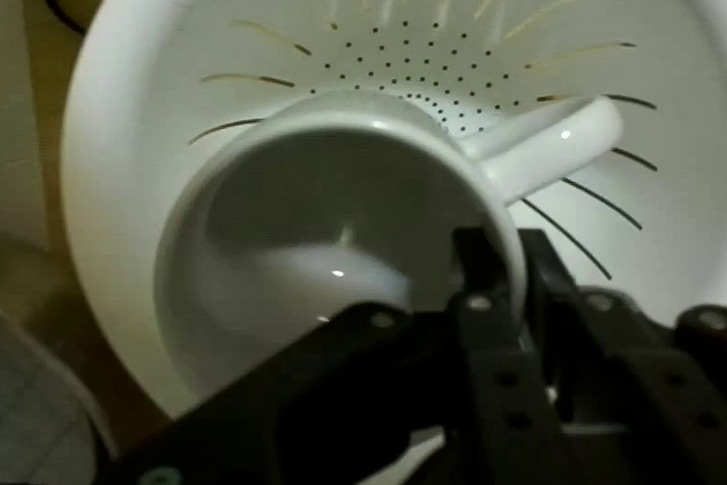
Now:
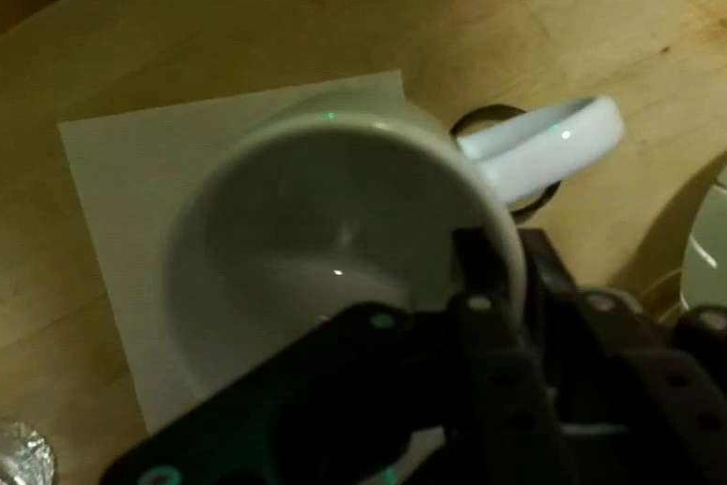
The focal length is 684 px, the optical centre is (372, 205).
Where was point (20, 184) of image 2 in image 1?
out of view
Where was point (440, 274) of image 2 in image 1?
moved
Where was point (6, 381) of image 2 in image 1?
out of view
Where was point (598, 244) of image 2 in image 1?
hidden
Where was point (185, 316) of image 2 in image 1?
moved
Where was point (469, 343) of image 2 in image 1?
on the gripper
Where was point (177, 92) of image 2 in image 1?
out of view
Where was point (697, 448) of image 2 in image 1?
on the gripper
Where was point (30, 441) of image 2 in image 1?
out of view
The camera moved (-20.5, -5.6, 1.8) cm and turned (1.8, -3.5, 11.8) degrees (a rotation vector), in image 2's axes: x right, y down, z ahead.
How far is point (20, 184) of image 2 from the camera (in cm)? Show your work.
Same point in image 1: out of view, so can't triangulate
Depth by eye ≈ 35.6 cm
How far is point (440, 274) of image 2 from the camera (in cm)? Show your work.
Same point in image 1: it moved, so can't triangulate
Depth by eye ≈ 20.7 cm
